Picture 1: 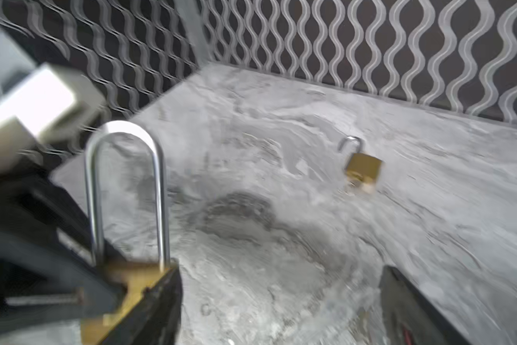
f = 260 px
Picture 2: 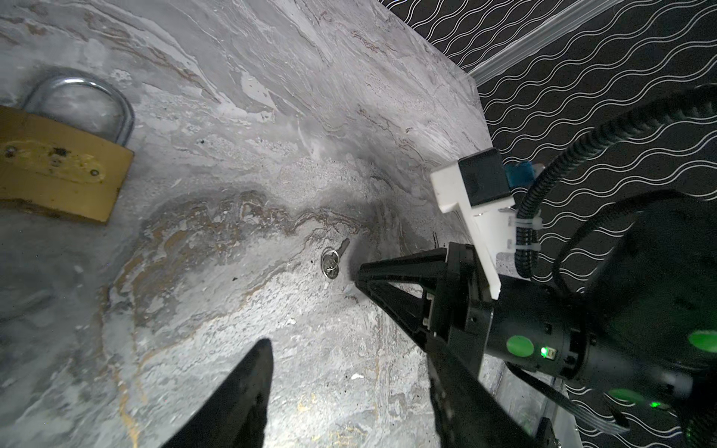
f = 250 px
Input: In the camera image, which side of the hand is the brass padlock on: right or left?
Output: Left.
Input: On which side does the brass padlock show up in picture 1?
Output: Right.
